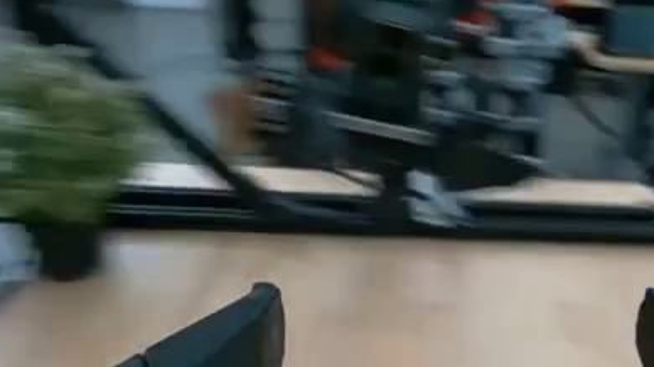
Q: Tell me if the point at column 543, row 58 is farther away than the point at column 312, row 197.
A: yes
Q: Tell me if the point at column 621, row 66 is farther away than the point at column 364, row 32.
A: yes
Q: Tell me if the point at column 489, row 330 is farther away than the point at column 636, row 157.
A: no
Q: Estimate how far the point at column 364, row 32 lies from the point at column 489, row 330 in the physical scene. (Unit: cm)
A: 28
